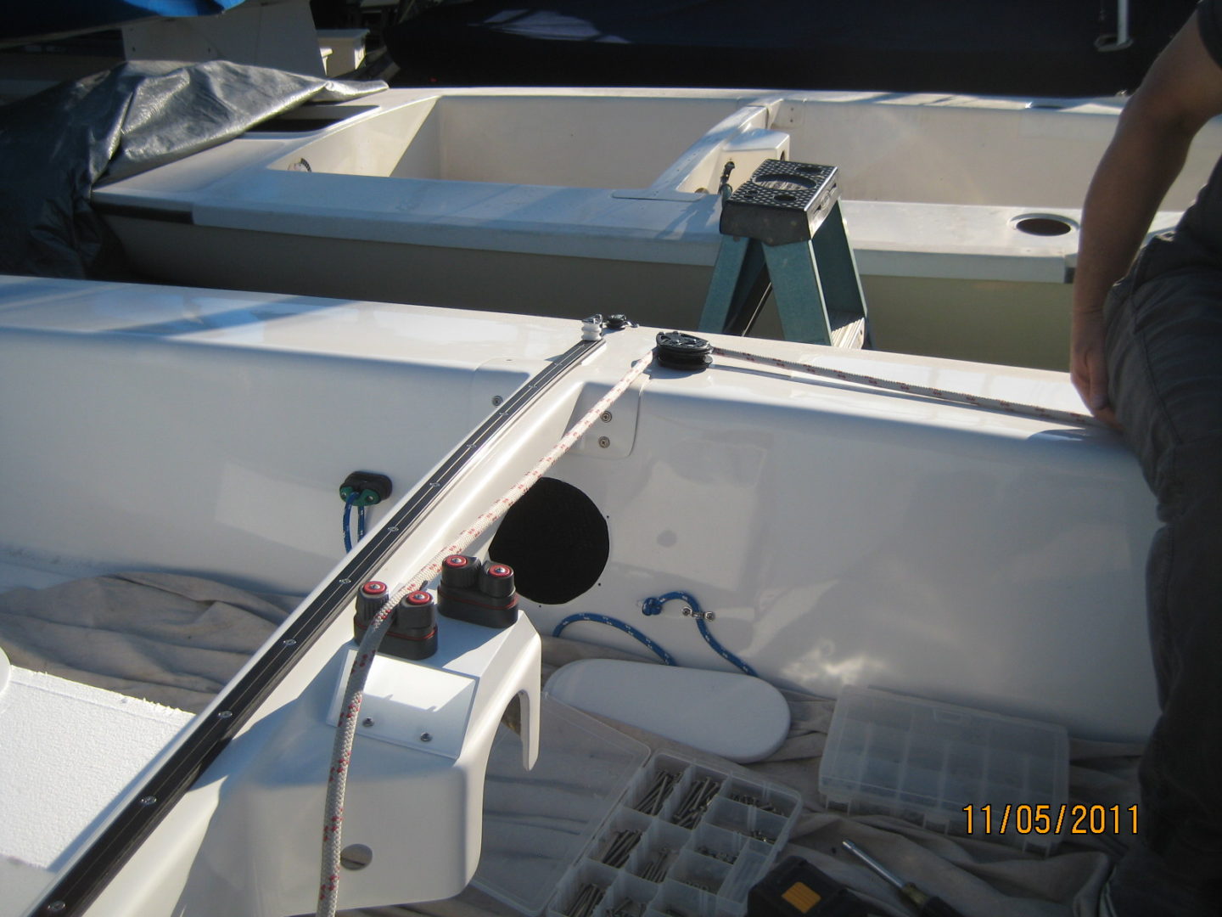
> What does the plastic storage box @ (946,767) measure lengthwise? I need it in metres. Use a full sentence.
The length of the plastic storage box @ (946,767) is about 0.30 meters.
